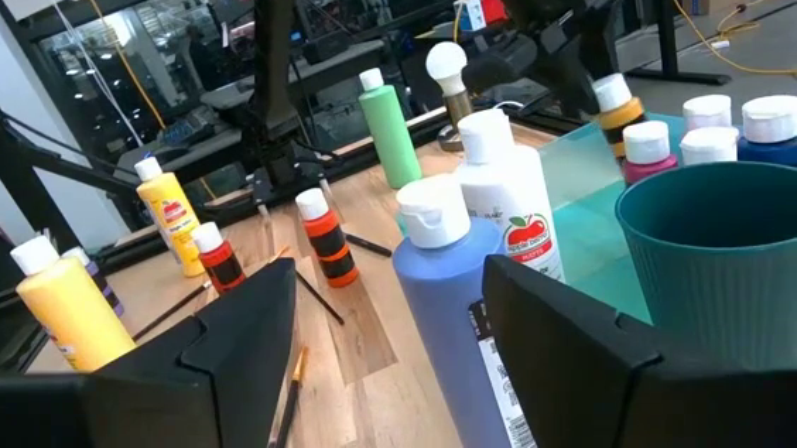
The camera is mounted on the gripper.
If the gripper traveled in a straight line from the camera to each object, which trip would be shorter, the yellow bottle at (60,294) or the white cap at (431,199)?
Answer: the white cap
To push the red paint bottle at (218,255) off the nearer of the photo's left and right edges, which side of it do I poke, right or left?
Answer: right
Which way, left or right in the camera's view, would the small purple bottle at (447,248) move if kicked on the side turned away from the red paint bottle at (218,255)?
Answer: left
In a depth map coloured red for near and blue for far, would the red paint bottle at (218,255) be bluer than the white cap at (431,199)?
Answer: yes
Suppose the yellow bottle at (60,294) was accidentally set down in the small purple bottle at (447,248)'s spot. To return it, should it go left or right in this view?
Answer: left
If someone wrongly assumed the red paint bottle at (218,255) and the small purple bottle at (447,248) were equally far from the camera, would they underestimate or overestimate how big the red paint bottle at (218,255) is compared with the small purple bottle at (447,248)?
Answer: underestimate
